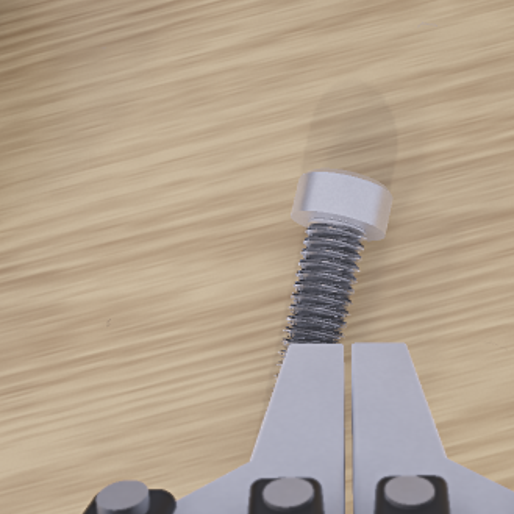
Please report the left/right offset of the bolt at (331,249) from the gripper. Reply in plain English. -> 0.4 centimetres left or so.
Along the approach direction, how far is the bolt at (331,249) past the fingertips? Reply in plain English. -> 11.7 centimetres along the approach axis.
